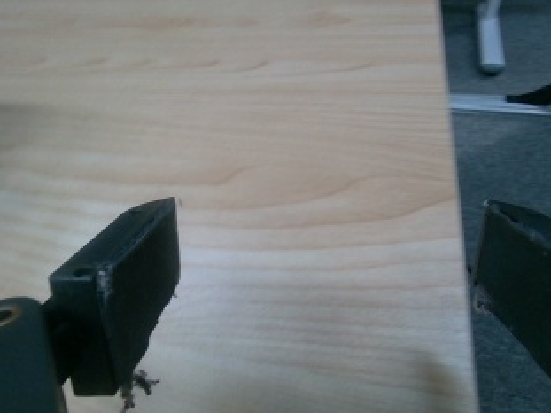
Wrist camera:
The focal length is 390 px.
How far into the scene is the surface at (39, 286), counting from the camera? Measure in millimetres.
150
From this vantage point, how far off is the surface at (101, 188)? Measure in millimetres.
182
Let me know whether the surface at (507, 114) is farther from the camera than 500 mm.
yes
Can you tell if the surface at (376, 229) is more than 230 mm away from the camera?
no
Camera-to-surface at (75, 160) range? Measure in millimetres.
200
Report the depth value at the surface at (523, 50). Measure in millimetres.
1382
